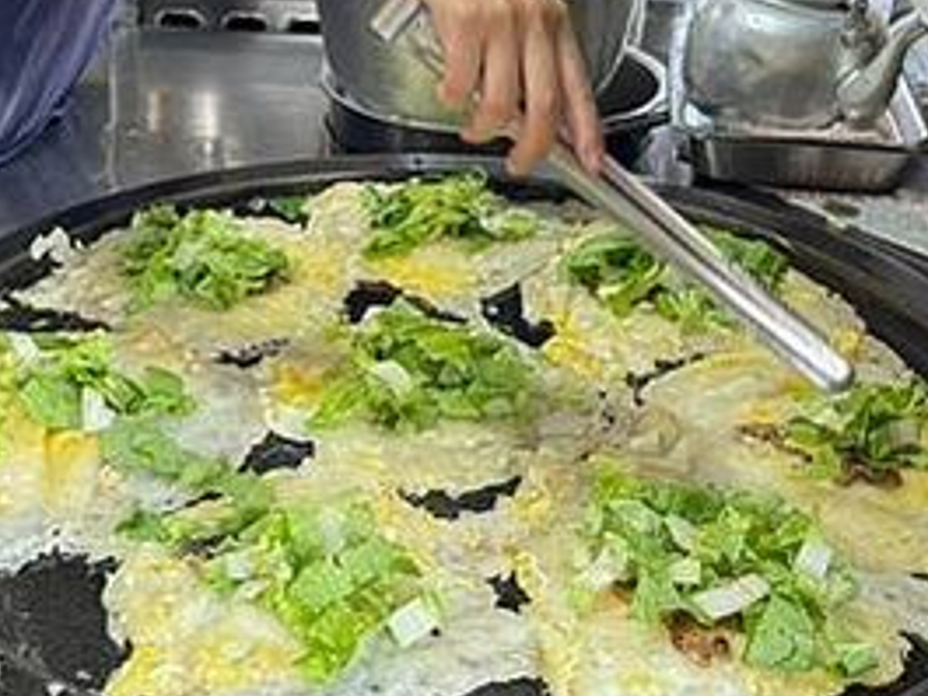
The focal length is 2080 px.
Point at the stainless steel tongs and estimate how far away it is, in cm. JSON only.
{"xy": [653, 225], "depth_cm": 110.4}
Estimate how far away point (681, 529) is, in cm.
101.7
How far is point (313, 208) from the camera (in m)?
1.379
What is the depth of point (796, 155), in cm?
144.1
